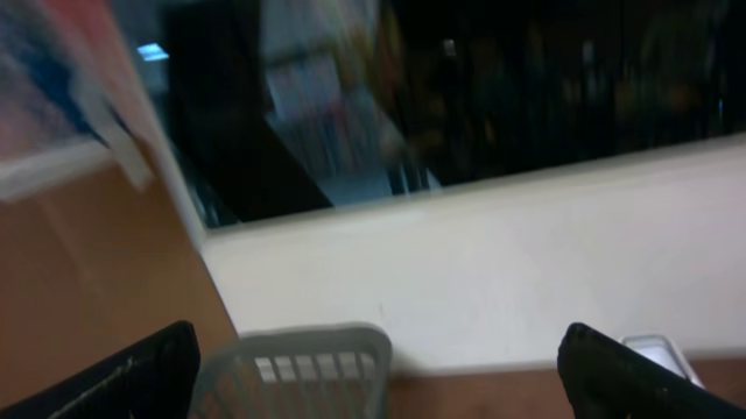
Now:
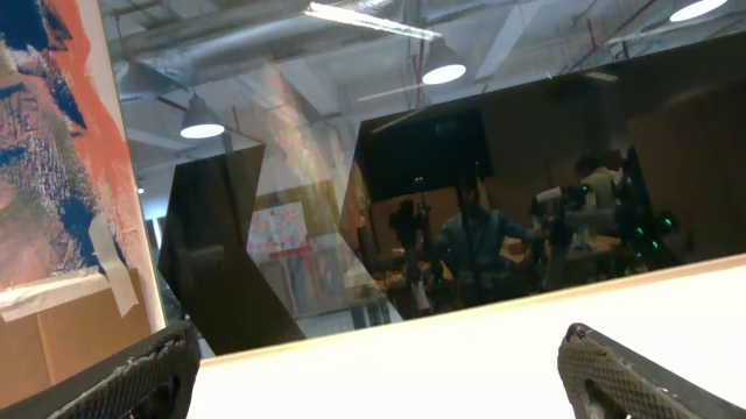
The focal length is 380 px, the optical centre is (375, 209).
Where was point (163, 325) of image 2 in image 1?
[186, 195]
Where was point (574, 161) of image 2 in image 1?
out of view
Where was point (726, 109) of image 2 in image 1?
out of view
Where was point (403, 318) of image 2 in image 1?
[442, 185]
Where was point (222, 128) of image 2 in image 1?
out of view
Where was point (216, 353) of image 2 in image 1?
[244, 220]
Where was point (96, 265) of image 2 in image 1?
[89, 133]
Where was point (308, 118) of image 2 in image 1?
out of view
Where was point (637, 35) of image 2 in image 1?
out of view
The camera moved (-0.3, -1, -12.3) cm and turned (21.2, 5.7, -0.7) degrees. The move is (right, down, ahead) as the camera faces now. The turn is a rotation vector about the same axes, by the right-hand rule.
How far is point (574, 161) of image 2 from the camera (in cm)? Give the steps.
Match in image 1: out of view, so can't triangulate
Depth by eye ≈ 72.6 cm
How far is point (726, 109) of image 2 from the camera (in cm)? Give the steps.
Match in image 1: out of view, so can't triangulate
Depth by eye ≈ 69.1 cm
